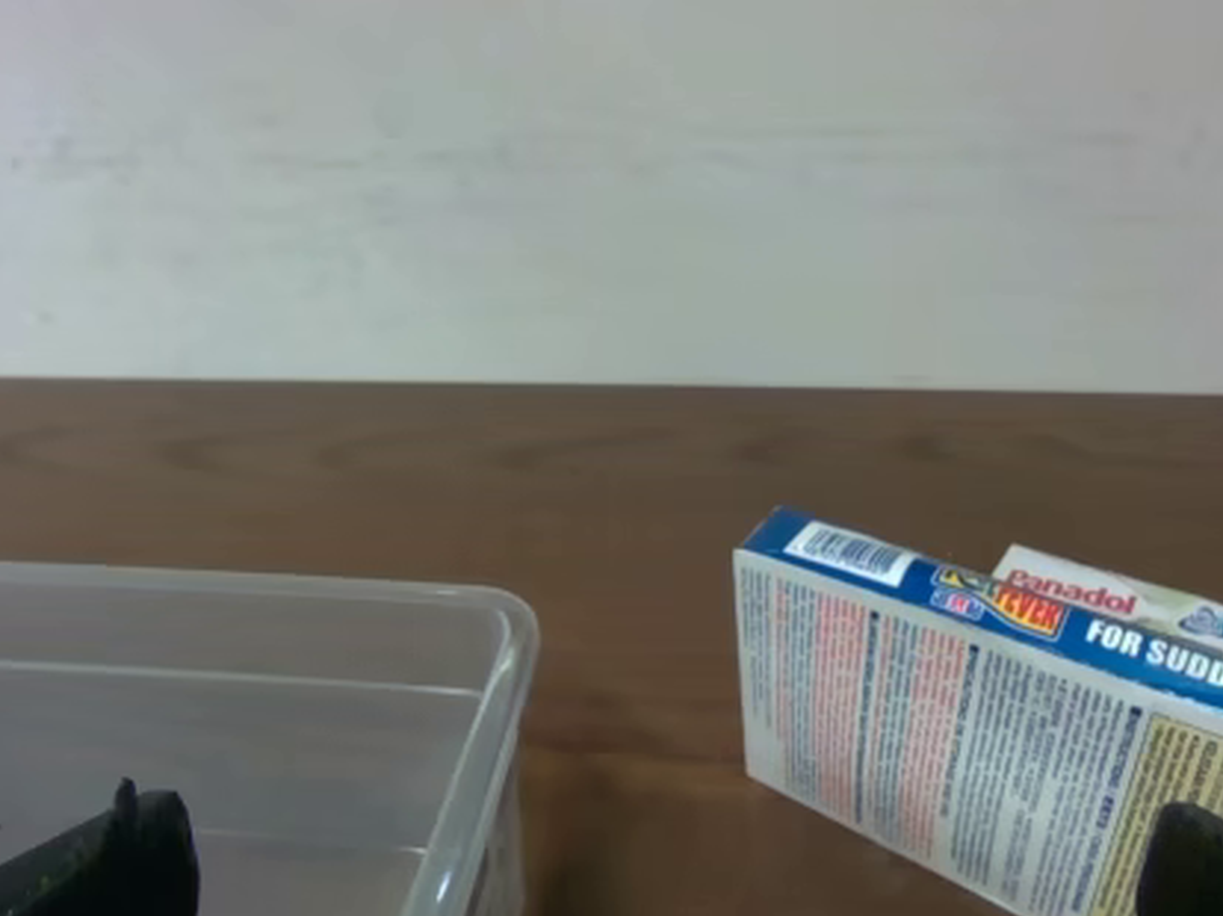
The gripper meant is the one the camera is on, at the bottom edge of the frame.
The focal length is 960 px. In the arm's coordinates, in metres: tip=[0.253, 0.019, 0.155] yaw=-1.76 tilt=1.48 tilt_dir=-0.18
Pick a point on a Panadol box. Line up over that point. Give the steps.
Panadol box: pixel (1171, 642)
Spot straight below the gripper: below the picture
Error right in the picture ≈ 0.114 m
Error up in the picture ≈ 0.116 m
Picture right, in the arm's axes = (cos(yaw), sin(yaw)) = (cos(-1.76), sin(-1.76)) = (-0.188, -0.982)
Picture up, in the arm's axes = (-sin(yaw), cos(yaw)) = (0.982, -0.188)
Move = error right * picture right + error up * picture up = 0.114 * (-0.188, -0.982) + 0.116 * (0.982, -0.188) = (0.092, -0.134) m
New position = tip + move = (0.253, 0.019) + (0.092, -0.134) = (0.345, -0.115) m
Length of the move = sqrt(0.092^2 + (-0.134)^2) = 0.163 m
Lined up to begin with (within 0.02 m)? 0.163 >= 0.02, so no
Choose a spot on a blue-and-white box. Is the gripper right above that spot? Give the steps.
Blue-and-white box: pixel (1059, 740)
Spot straight below the gripper: below the picture
Error right in the picture ≈ 0.091 m
Error up in the picture ≈ 0.114 m
Picture right, in the arm's axes = (cos(yaw), sin(yaw)) = (cos(-1.76), sin(-1.76)) = (-0.188, -0.982)
Picture up, in the arm's axes = (-sin(yaw), cos(yaw)) = (0.982, -0.188)
Move = error right * picture right + error up * picture up = 0.091 * (-0.188, -0.982) + 0.114 * (0.982, -0.188) = (0.095, -0.111) m
New position = tip + move = (0.253, 0.019) + (0.095, -0.111) = (0.348, -0.092) m
Length of the move = sqrt(0.095^2 + (-0.111)^2) = 0.146 m
Lined up (within 0.02 m)? 0.146 >= 0.02, so no
